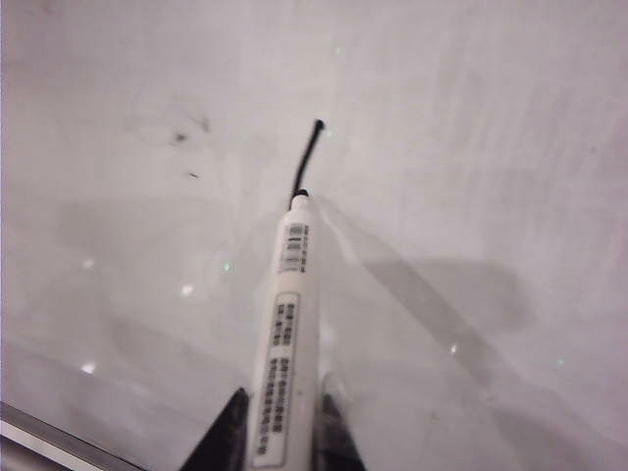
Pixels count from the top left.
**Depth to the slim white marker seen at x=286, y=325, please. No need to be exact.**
I'd say 11 cm.

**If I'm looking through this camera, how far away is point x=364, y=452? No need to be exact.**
Depth: 23 cm.

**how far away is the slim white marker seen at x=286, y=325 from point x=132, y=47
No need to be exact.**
15 cm

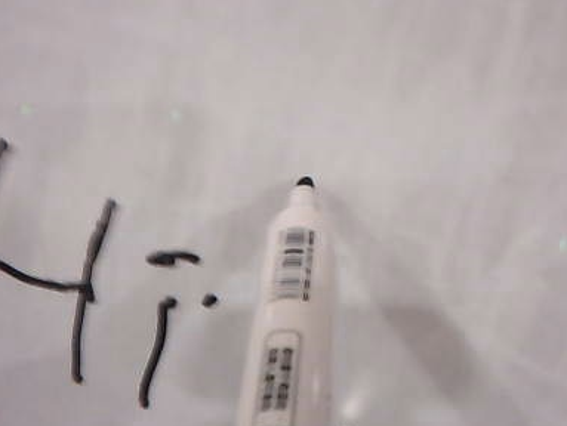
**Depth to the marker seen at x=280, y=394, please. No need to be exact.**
I'd say 11 cm.

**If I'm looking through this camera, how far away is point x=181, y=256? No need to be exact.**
Depth: 21 cm.

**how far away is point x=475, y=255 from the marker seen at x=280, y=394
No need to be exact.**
10 cm

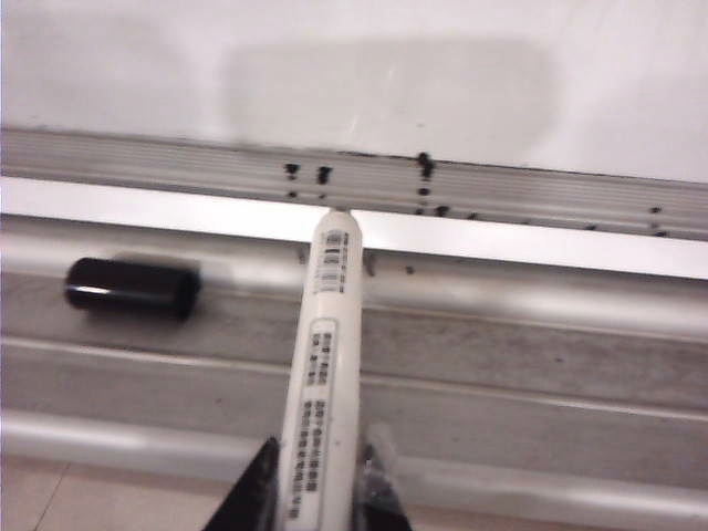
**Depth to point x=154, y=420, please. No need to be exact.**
I'd say 13 cm.

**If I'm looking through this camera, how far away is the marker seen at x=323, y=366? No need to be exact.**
Depth: 11 cm.

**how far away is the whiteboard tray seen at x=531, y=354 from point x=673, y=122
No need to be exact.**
7 cm

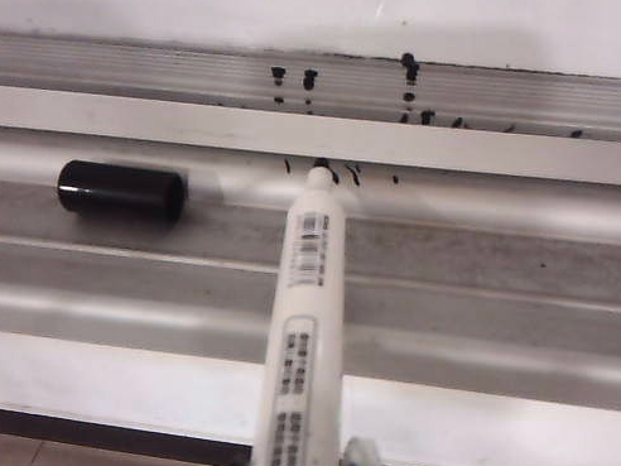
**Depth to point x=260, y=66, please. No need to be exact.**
I'd say 17 cm.

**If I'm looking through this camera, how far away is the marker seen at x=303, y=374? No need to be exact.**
Depth: 11 cm.

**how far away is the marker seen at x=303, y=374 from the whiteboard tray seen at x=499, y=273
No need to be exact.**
7 cm

